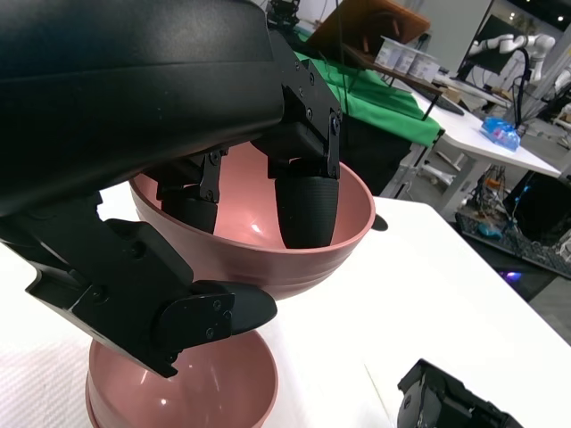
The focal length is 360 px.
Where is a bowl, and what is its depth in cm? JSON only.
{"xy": [225, 383], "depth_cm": 26.5}
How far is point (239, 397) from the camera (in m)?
0.255
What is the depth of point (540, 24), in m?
3.915
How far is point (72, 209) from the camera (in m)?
0.072
